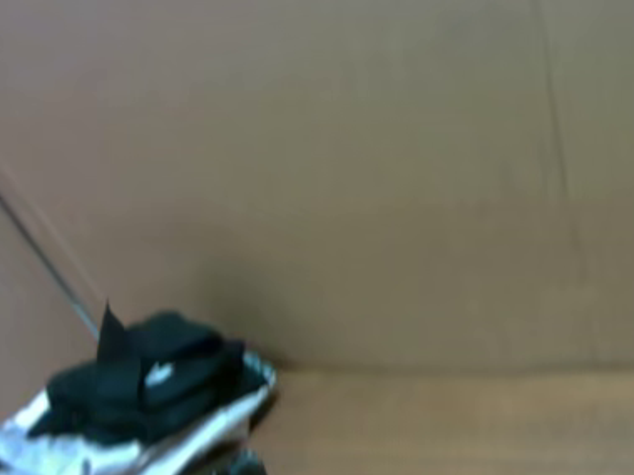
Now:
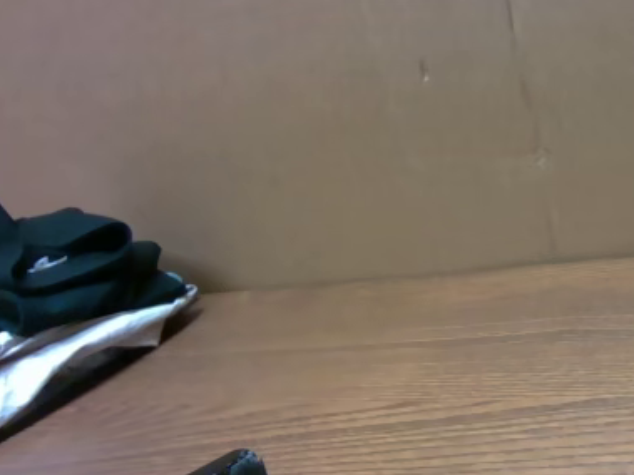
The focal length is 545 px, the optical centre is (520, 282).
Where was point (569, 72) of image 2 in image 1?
[615, 226]
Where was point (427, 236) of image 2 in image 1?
[481, 342]
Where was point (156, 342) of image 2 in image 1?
[246, 434]
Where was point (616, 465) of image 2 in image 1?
out of view
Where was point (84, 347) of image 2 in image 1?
[196, 450]
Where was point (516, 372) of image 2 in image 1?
out of view
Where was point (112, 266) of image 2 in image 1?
[213, 375]
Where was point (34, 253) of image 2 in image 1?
[147, 363]
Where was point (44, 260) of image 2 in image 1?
[155, 367]
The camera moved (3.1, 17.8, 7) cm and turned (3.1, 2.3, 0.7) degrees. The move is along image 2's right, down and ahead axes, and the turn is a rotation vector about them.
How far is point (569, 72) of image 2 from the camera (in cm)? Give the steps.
Same point in image 1: (615, 226)
Lens distortion: small
With the camera's turn undone = (615, 226) rotated by (-3.1, -2.3, -0.7) degrees = (592, 255)
Disparity in y = 255 - 72 = 183 px
Pixels from centre = 255 - 282 = -27 px
Depth = (focal length * move down - pixels from centre * move ahead) / disparity = (545 * 17.8 - (-27) * 7) / 183 = (9701 - (-189)) / 183 = 9890 / 183 = 54.0 cm
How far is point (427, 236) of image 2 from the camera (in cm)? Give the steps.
Same point in image 1: (481, 342)
Lens distortion: small
With the camera's turn undone = (481, 342) rotated by (-3.1, -2.3, -0.7) degrees = (459, 373)
Disparity in y = 373 - 236 = 137 px
Pixels from centre = 373 - 282 = 91 px
Depth = (focal length * move down - pixels from centre * move ahead) / disparity = (545 * 17.8 - 91 * 7) / 137 = (9701 - 637) / 137 = 9064 / 137 = 66.2 cm
